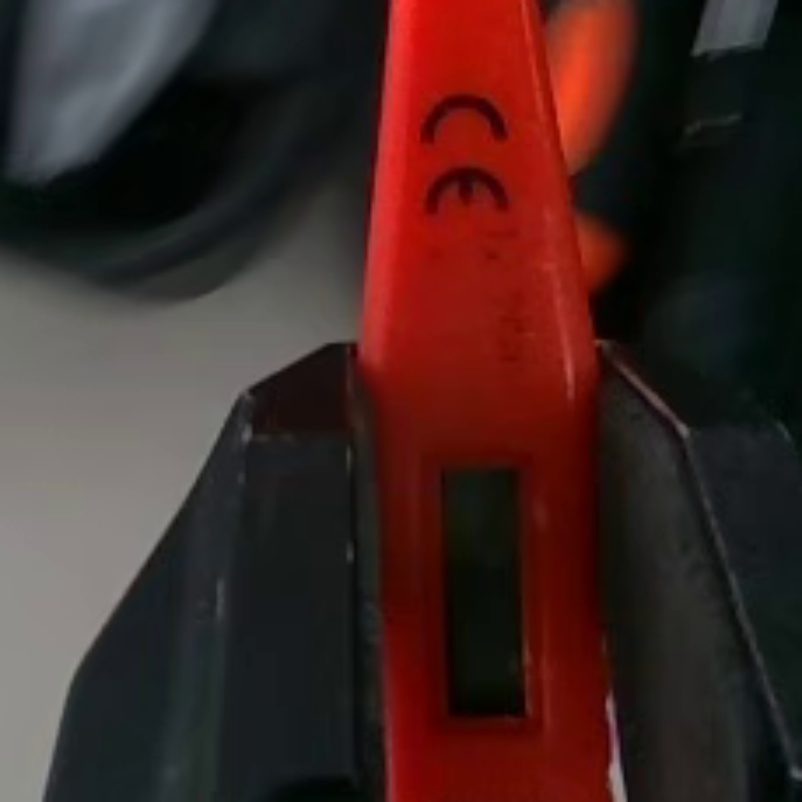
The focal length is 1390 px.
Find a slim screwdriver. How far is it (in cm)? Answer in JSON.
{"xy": [464, 320], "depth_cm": 9.1}
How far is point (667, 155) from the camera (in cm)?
19.7
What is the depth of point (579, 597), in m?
0.09
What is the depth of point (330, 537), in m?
0.07
